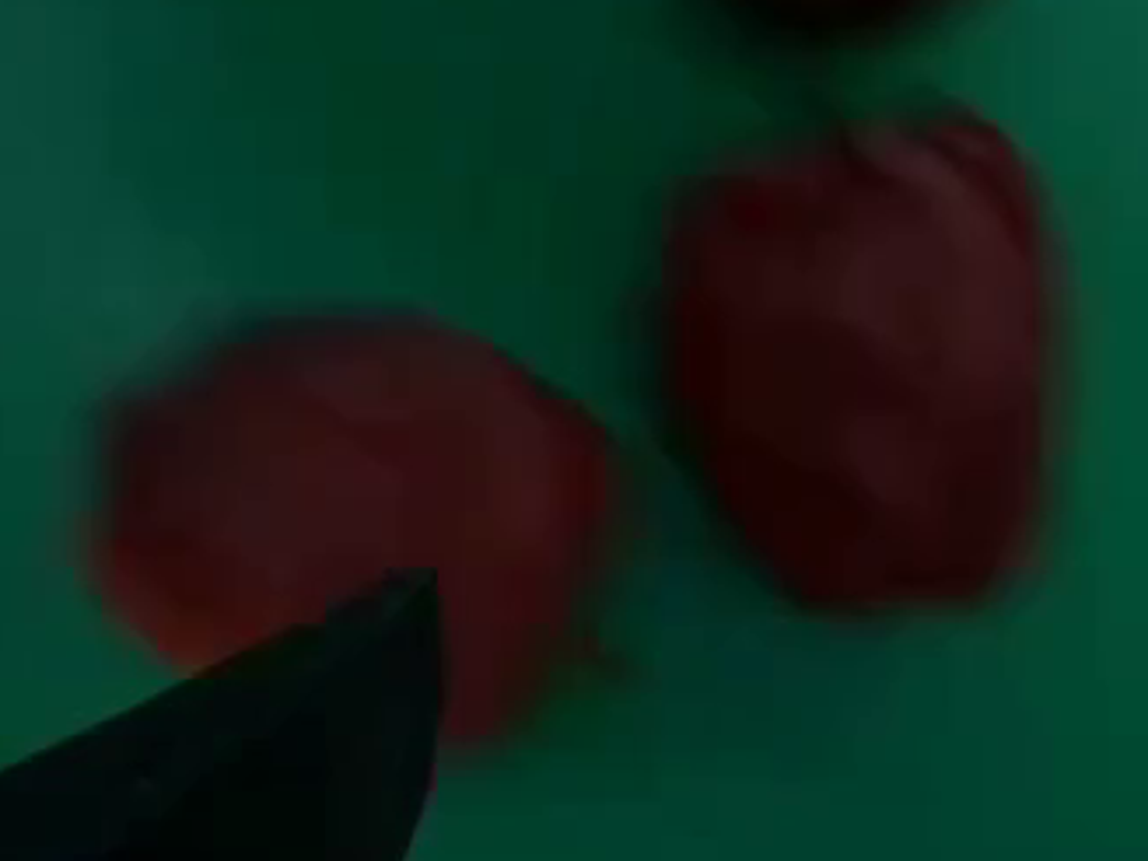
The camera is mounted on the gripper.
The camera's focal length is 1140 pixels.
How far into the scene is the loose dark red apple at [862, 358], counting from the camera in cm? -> 17.0 centimeters
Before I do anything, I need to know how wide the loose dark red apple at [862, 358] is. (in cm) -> 6.2 centimeters
